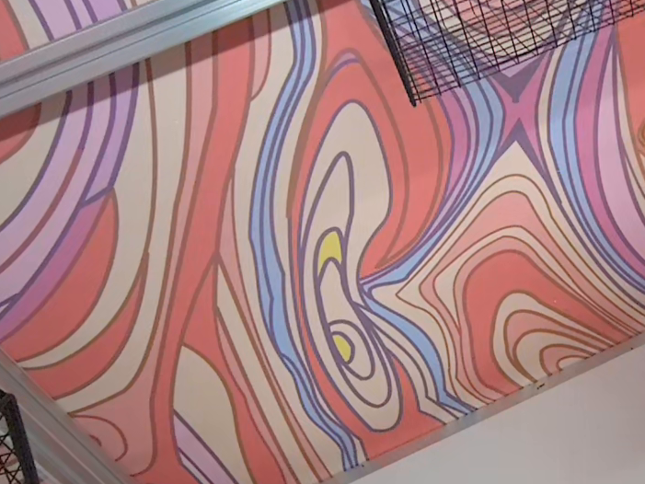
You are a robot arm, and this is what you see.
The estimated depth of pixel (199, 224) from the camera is 625 millimeters.
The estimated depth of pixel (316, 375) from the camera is 691 millimeters.
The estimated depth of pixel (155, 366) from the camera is 682 millimeters.
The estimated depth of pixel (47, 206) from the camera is 617 millimeters.
